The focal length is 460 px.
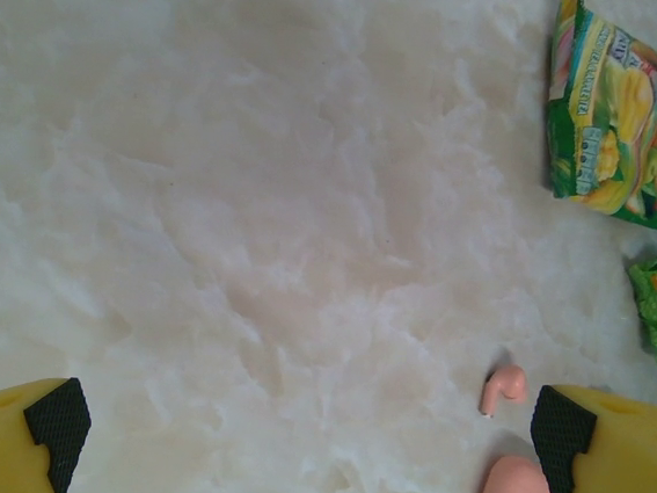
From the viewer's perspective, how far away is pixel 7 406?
7.7cm

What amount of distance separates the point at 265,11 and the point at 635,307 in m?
0.305

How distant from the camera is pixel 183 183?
194mm

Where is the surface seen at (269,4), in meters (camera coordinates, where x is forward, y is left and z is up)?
(0.222, 0.029, 0.120)

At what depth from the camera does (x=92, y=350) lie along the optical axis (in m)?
0.172

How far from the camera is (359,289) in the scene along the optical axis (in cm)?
22.7

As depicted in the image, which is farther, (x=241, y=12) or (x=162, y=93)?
(x=241, y=12)

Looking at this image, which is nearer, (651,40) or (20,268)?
(20,268)

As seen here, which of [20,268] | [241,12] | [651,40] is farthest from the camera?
[651,40]

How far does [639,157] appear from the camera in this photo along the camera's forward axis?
30.5 centimetres

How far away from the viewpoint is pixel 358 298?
22.6 centimetres

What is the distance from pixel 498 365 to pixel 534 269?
6.4 centimetres

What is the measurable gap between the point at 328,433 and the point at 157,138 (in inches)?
6.01

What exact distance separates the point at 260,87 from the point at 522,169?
171 mm

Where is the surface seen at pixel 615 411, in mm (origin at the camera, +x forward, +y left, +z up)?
(78, -48, -27)

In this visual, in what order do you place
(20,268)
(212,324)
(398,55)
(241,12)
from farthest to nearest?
(398,55) > (241,12) > (212,324) > (20,268)

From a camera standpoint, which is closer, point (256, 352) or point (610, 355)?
point (256, 352)

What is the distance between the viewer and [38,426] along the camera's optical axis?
0.079m

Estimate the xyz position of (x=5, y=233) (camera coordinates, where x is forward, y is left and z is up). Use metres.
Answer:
(0.163, 0.121, 0.005)

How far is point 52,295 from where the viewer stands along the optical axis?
0.168 m

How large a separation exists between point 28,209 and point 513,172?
25.8 centimetres

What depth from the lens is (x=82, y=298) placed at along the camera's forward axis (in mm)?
172

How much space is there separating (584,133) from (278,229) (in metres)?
0.200
